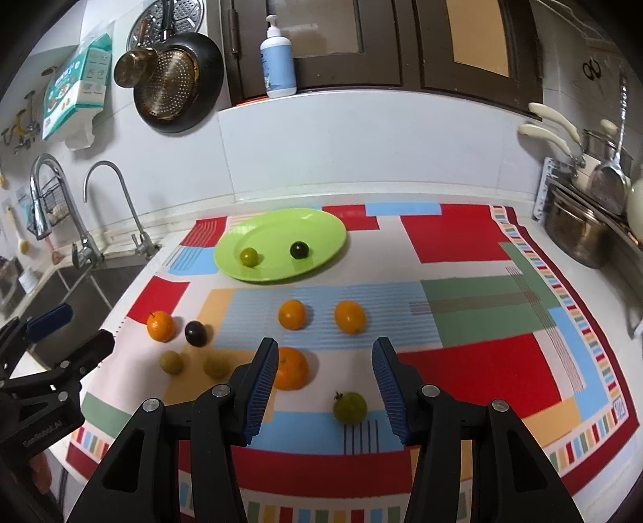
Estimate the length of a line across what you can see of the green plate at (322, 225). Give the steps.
Physical size ~ 21.6 cm
Opposite edges: (214, 259), (347, 232)
Apparent size = sqrt((347 - 214)**2 + (259 - 232)**2) = 136 px
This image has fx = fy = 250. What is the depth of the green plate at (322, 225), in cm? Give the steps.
Depth = focal length * physical size / apparent size = 250 * 21.6 / 136 = 39.7 cm
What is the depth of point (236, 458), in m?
0.158
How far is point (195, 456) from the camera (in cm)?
4.4
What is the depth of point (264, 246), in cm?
40.6
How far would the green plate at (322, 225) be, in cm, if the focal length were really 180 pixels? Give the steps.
Depth = focal length * physical size / apparent size = 180 * 21.6 / 136 = 28.6 cm
